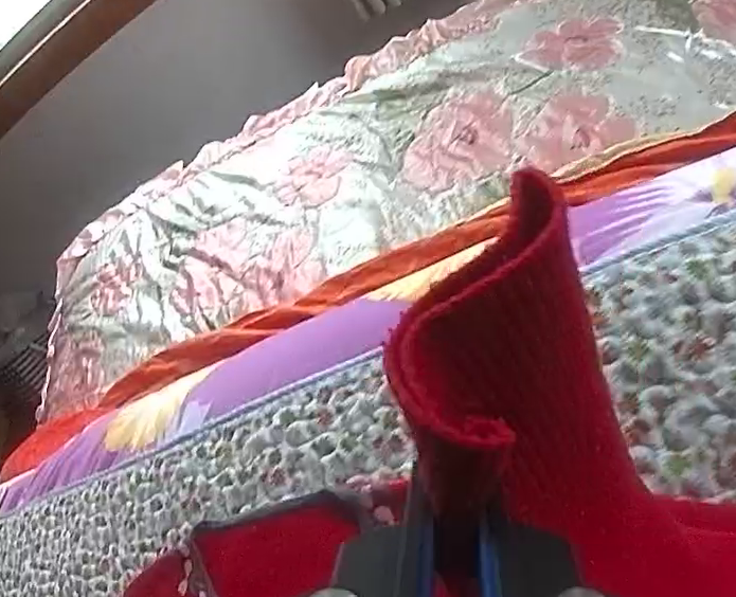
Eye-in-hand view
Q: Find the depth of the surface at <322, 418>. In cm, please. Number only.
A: 45.7
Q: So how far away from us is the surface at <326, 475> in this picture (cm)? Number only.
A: 43.8
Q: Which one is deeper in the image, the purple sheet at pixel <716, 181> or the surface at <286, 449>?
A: surface at <286, 449>
